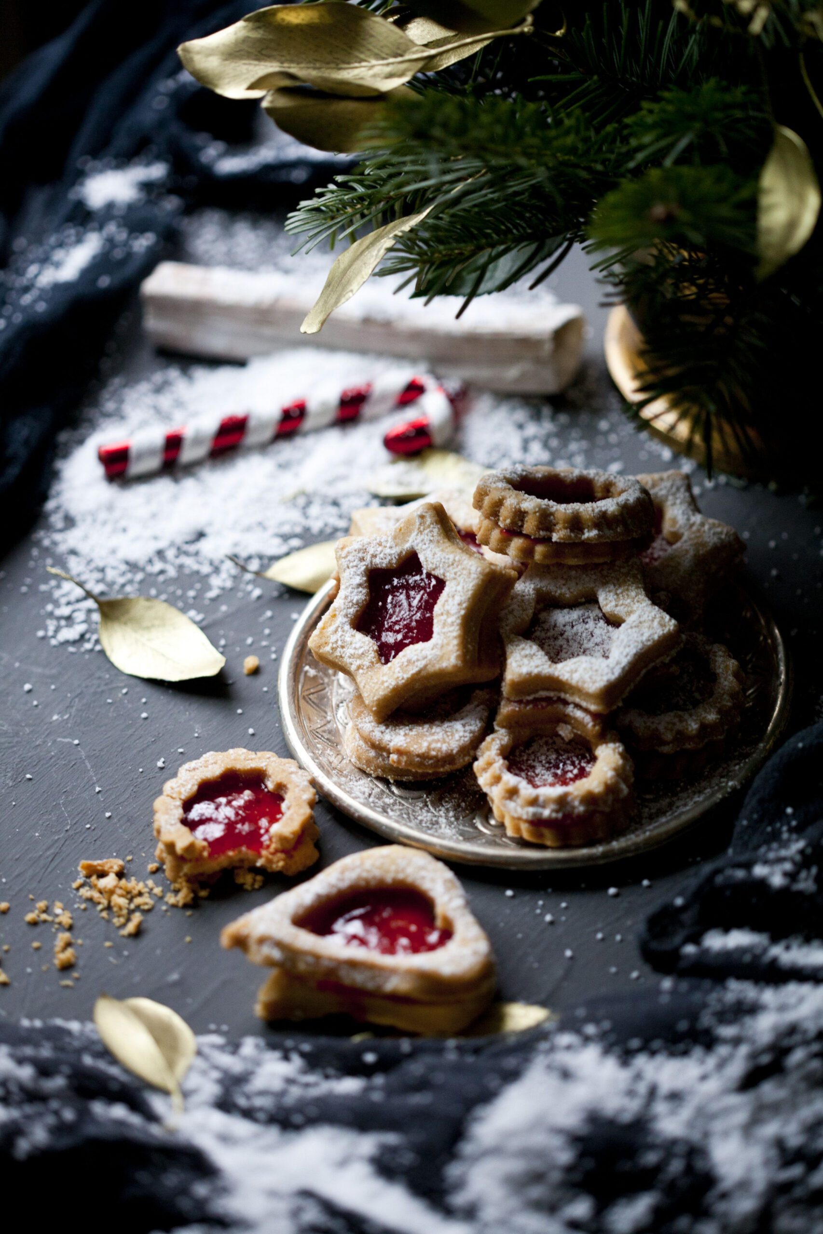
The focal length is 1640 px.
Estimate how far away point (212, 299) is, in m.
0.73
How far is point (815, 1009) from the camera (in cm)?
47.0
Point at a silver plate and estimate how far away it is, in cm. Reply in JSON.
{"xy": [460, 795], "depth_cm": 53.6}
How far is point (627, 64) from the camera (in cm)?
51.3
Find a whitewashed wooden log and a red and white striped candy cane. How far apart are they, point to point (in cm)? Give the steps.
Whitewashed wooden log: pixel (367, 325), depth ~ 71.3 cm
Red and white striped candy cane: pixel (283, 424), depth ~ 69.2 cm
Gap across the image ~ 5.7 cm
Depth gap = 71.3 - 69.2 = 2.1 cm
Distance = sqrt(gap across the image**2 + depth gap**2) = sqrt(5.7**2 + 2.1**2) = 6.1 cm
